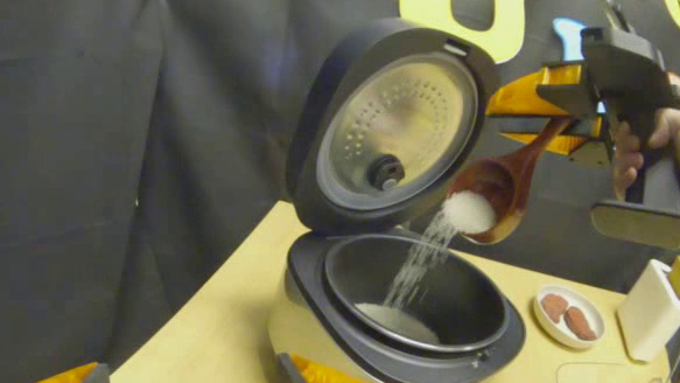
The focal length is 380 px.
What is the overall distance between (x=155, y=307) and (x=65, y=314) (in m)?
0.40

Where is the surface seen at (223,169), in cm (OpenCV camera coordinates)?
(-29.5, -6.3, 91.2)

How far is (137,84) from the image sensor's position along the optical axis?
734mm

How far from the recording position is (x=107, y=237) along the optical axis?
756mm

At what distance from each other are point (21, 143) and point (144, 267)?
629 mm

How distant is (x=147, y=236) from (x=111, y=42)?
25.28 inches

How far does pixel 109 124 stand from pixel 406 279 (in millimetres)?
689

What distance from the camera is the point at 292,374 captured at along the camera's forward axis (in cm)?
12.5

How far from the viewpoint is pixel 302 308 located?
1.153 feet

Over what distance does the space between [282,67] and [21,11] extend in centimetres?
58.0

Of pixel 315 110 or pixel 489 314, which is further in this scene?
pixel 489 314

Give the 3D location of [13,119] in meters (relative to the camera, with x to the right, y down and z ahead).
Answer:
(-0.542, -0.148, 0.442)

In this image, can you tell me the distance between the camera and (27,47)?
42.7 centimetres

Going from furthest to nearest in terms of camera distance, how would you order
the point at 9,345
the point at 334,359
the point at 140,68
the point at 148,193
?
the point at 148,193
the point at 140,68
the point at 9,345
the point at 334,359

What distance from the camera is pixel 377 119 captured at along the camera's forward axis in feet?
1.29

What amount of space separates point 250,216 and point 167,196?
24.6cm

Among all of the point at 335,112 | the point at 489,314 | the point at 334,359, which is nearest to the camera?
the point at 334,359

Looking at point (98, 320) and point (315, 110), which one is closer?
point (315, 110)

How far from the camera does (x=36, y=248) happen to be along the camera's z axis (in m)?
0.55

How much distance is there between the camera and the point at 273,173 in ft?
2.99

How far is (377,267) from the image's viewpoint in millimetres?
493

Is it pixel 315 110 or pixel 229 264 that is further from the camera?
pixel 229 264

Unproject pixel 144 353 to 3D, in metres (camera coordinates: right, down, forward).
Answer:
(-0.217, 0.227, 0.362)
